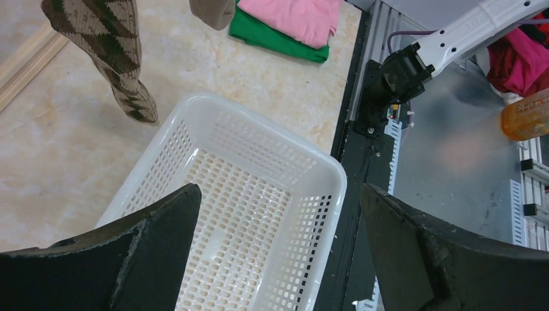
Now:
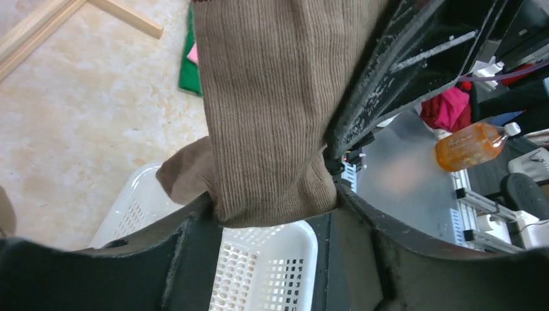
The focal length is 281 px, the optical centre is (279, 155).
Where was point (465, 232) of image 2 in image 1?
[525, 206]
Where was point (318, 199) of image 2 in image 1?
moved
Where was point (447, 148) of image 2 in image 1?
[515, 113]
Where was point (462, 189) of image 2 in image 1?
[529, 160]
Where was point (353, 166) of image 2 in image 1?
[399, 124]
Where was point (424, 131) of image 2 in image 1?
[490, 95]
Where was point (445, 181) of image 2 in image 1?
[509, 150]
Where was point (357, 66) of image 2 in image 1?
moved
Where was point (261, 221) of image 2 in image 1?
moved
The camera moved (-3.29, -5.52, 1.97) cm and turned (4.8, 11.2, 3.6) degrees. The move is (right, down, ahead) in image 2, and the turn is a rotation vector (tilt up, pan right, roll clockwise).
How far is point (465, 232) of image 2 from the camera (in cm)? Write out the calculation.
Match in image 1: (525, 206)
Lens distortion: small
Without the rotation = (525, 206) rotated by (-4.8, -11.2, -3.6) degrees = (447, 210)
Disparity in y = 210 - 232 = -22 px
Pixels from centre = 210 - 155 = 55 px
Depth = (focal length × move down - pixels from centre × move ahead) / disparity = (281 × (-5.52) - 55 × 1.97) / (-22) = (-1551.12 - 108.35) / (-22) = -1659.47 / (-22) = 75.4 cm
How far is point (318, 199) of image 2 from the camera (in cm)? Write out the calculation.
Match in image 1: it moved, so can't triangulate
Estimated depth ≈ 11.5 cm
